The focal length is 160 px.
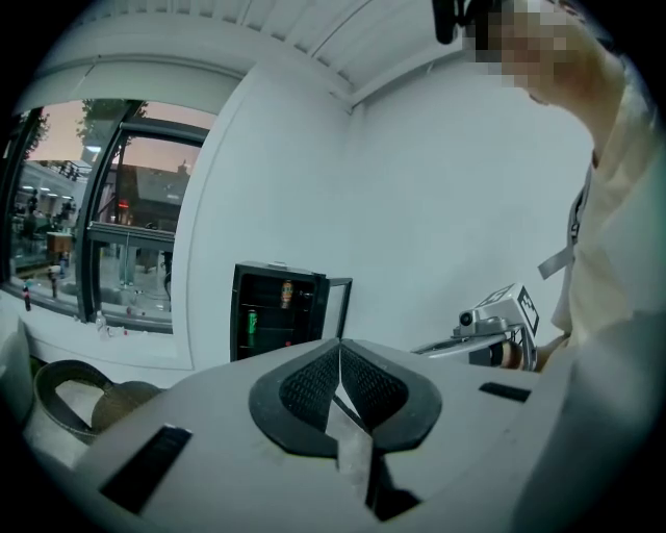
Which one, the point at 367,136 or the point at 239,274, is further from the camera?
the point at 367,136

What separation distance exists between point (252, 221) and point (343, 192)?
73.0 centimetres

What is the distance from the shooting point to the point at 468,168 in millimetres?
556

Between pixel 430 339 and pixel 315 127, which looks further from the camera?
pixel 315 127

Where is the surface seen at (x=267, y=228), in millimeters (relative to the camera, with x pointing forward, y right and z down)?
(936, -434, -230)

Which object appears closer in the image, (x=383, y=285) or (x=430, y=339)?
(x=430, y=339)

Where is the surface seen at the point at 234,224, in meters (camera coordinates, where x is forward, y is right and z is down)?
(0.825, -0.605, -0.240)

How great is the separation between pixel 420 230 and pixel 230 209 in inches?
42.28

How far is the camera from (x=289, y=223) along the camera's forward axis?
100.9cm

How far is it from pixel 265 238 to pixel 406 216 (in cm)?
85.0

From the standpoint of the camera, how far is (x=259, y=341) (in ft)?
2.67

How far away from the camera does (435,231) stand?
26.81 inches

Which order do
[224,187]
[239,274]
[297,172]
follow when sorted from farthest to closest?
[297,172]
[224,187]
[239,274]

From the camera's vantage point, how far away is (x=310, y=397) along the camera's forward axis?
6.9cm

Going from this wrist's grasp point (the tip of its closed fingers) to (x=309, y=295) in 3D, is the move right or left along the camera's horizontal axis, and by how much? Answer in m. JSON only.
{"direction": "left", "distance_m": 0.131}

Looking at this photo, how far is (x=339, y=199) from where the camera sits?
1197 mm

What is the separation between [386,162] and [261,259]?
104.9 cm

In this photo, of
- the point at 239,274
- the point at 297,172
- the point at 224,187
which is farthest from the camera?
the point at 297,172

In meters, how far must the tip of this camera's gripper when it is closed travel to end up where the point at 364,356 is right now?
0.02

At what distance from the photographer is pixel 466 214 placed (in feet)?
1.88

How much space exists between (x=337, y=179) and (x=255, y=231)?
0.76m

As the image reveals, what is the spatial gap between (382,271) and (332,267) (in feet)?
1.41

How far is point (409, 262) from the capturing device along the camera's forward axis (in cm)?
76.7

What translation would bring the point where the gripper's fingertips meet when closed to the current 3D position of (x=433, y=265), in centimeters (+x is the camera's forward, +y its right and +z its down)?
(56.3, 45.1, -4.7)

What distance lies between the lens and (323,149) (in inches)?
42.53

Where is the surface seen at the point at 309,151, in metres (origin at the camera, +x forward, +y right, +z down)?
(1.022, -0.201, -0.853)

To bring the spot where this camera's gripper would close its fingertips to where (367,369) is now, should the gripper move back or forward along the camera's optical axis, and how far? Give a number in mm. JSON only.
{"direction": "back", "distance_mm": 29}
